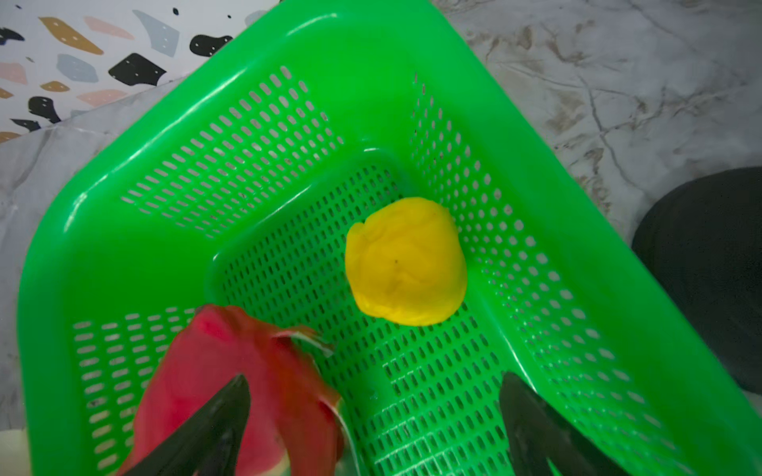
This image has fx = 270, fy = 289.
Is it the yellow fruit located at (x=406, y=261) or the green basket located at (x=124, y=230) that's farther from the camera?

green basket

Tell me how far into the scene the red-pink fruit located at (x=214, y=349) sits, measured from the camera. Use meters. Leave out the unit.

0.128

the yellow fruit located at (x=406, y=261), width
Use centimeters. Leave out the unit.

6.3

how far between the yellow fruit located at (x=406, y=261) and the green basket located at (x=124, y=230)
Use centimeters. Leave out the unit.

18.6

